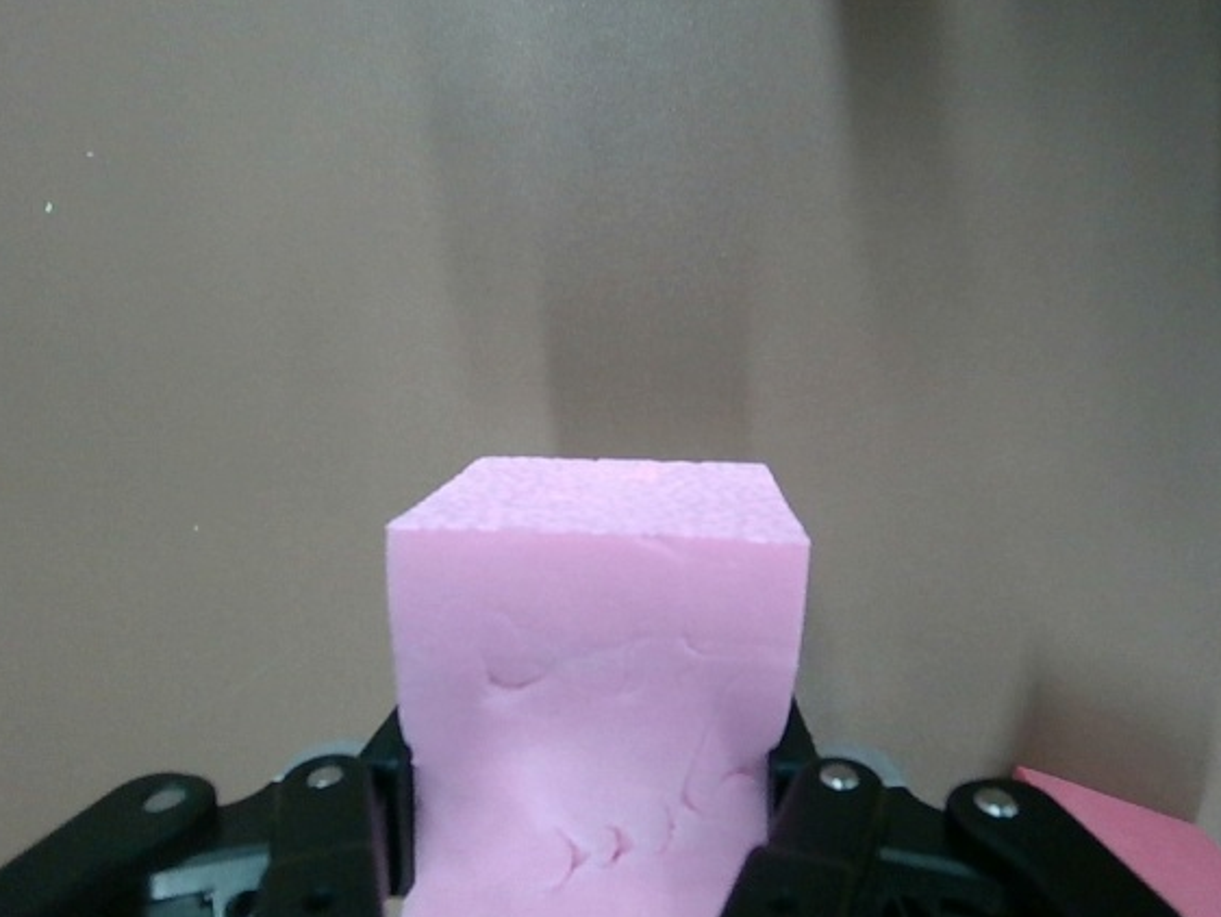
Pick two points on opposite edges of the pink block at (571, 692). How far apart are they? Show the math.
True size ≈ 5.7 cm
Endpoints: (398, 692), (791, 692)
Apparent size = 791 - 398 = 393 px
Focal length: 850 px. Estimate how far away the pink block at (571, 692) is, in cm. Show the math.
Depth = focal length × true size / apparent size = 850 × 5.7 / 393 = 12.3 cm
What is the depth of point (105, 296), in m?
0.265
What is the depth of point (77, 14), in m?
0.256
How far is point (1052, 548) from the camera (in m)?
0.256
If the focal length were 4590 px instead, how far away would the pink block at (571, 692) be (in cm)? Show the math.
Depth = focal length × true size / apparent size = 4590 × 5.7 / 393 = 66.6 cm
